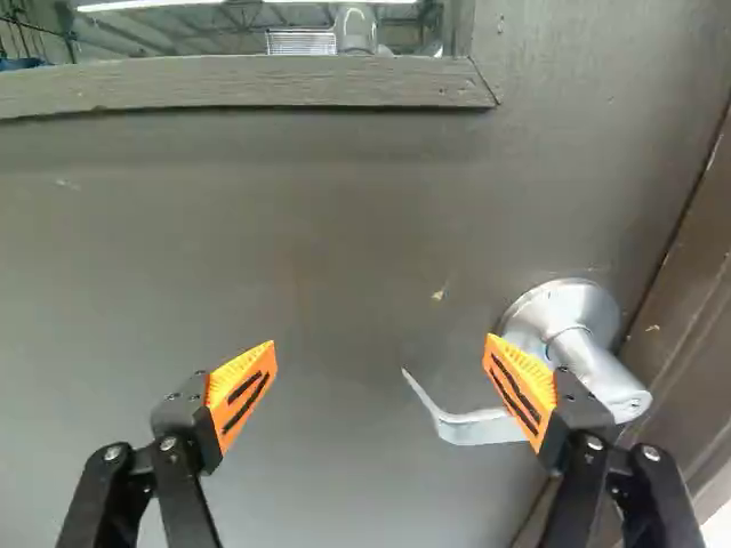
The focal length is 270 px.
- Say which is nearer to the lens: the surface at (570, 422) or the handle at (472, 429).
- the surface at (570, 422)
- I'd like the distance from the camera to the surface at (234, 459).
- 26.0 centimetres
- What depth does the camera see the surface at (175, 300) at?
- 18.4 centimetres
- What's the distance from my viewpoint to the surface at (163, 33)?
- 13.0 centimetres
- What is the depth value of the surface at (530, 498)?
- 31.2 centimetres
